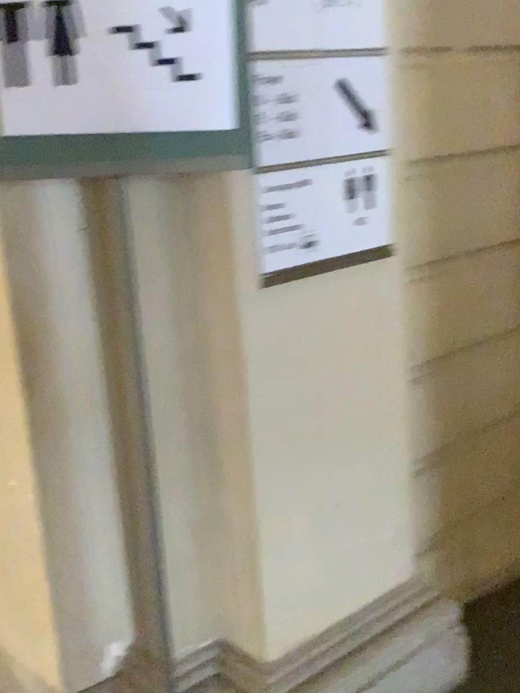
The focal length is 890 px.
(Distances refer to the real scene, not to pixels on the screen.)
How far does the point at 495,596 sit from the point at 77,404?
1.63 m

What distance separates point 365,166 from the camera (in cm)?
203

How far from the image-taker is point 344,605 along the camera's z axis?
7.26 ft

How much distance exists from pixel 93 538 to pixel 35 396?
381 mm

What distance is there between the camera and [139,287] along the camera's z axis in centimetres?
189

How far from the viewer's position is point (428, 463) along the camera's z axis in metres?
2.61

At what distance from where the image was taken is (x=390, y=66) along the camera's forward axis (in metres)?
2.08

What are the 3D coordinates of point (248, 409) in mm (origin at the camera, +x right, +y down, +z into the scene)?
(-24, 133, 1893)

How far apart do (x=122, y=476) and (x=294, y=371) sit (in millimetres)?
468

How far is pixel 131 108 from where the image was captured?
151cm

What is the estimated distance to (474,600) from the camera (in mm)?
2861

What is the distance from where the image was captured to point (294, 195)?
1892 millimetres

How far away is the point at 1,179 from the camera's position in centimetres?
164

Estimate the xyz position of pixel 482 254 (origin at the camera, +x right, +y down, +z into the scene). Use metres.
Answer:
(0.66, -0.28, 2.67)

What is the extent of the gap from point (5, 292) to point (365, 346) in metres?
0.83

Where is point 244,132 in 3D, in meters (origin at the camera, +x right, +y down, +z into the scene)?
(-0.03, -0.37, 1.54)

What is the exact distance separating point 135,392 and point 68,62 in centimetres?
66
